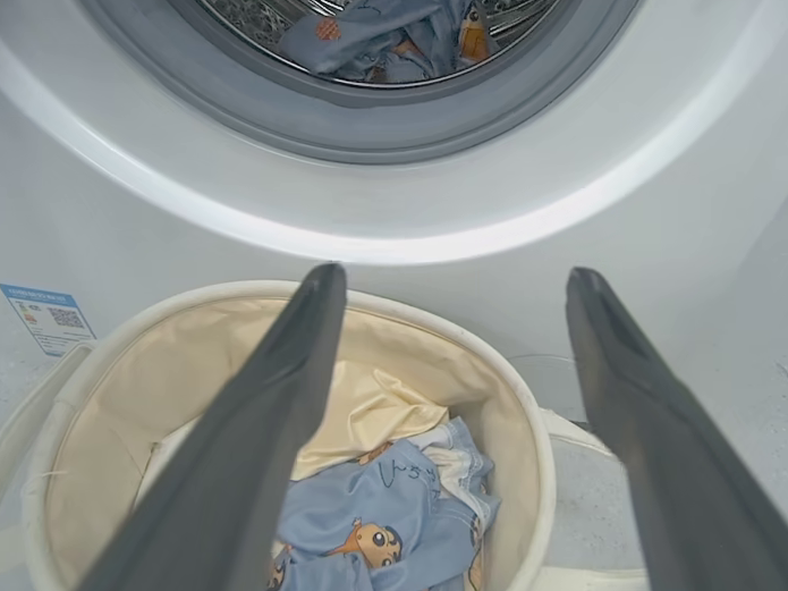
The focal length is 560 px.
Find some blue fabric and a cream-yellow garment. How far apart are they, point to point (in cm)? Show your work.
Blue fabric: at (414, 9), depth ≈ 40.4 cm
Cream-yellow garment: at (379, 412), depth ≈ 40.5 cm
Offset across the image ≈ 29.4 cm
Depth offset = 40.5 − 40.4 = 0.1 cm
Total distance = √(offset across the image² + depth offset²) = √(29.4² + 0.1²) = 29.4 cm
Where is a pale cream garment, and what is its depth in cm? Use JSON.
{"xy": [183, 357], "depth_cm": 39.4}
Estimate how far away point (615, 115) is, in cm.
34.0
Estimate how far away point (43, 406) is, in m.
0.373
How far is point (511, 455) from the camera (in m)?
0.377
